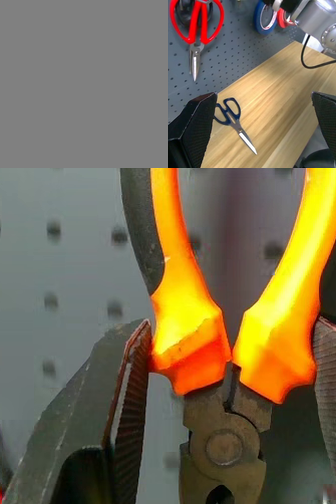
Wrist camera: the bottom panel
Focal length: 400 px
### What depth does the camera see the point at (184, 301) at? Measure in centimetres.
Roughly 8.5 cm from the viewpoint.

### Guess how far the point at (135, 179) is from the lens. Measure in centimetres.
Maybe 7.9 cm.

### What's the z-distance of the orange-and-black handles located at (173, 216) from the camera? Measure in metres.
It's roughly 0.080 m from the lens.

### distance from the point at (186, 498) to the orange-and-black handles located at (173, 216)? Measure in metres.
Close to 0.068 m.

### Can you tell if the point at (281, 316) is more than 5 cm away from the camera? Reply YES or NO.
YES

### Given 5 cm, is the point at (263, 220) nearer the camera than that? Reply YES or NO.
NO

